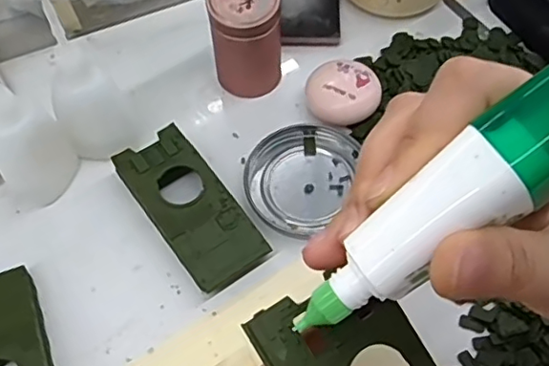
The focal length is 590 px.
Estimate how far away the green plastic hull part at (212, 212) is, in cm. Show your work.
Edges: (129, 149), (230, 285)
Actual span ≈ 10.1 cm
Span in the image = √((230 − 129)² + (285 − 149)²) = 169 px
Depth = focal length × actual span / span in the image = 590 × 10.1 / 169 = 35.3 cm
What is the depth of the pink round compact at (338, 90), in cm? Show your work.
Edges: (304, 94), (381, 94)
Actual span ≈ 5.1 cm
Span in the image = 381 − 304 = 77 px
Depth = focal length × actual span / span in the image = 590 × 5.1 / 77 = 39.1 cm
